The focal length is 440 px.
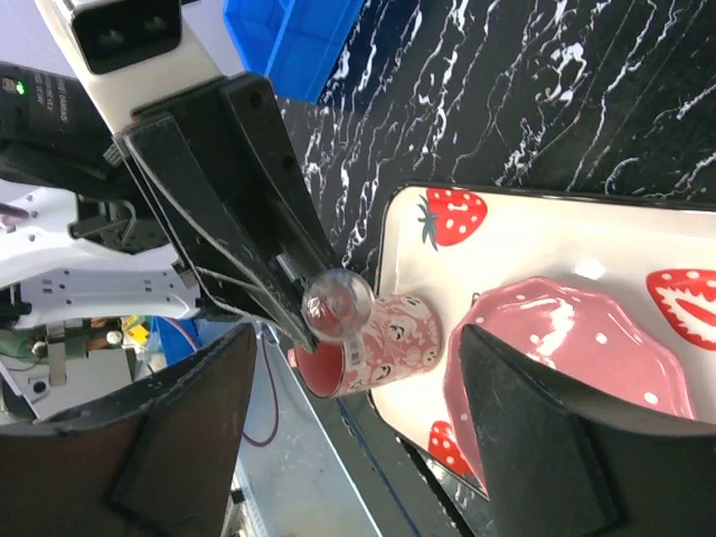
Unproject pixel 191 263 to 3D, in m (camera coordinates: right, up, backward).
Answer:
(-0.087, 0.005, -0.224)

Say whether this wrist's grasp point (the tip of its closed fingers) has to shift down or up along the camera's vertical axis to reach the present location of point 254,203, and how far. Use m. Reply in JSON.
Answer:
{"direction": "up", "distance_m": 0.057}

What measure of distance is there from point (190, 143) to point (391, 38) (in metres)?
0.353

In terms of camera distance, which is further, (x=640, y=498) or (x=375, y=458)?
(x=375, y=458)

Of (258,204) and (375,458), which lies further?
(375,458)

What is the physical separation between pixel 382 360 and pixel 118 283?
1.152ft

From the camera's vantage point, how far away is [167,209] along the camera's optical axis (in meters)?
0.205

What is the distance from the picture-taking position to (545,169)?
1.110 ft

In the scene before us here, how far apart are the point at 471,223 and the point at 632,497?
351 millimetres

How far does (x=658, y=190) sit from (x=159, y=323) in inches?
42.05

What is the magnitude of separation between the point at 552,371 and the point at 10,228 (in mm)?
389

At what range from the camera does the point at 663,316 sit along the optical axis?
27.4 centimetres

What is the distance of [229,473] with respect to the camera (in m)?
0.111

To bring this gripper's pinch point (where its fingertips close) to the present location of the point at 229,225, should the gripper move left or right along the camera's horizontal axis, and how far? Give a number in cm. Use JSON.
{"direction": "left", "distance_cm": 5.8}

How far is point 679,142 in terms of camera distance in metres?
0.267

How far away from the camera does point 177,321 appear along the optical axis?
107.6 centimetres

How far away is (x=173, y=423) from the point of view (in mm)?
78

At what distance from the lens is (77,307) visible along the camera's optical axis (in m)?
0.492

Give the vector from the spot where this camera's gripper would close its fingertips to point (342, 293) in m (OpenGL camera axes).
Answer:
(-0.007, 0.010, -0.046)

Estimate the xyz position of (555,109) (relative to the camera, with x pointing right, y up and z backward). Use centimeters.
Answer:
(14.6, 12.4, -33.0)

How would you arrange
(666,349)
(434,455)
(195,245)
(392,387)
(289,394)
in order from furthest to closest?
(289,394), (392,387), (434,455), (666,349), (195,245)

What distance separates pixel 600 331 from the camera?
29.6 cm

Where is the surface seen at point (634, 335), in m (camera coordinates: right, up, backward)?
(0.173, -0.039, -0.275)

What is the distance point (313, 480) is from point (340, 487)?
76 mm

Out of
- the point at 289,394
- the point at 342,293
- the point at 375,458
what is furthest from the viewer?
the point at 289,394

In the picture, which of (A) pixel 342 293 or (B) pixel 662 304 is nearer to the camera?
(A) pixel 342 293

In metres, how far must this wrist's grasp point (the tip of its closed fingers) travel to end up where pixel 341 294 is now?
0.047
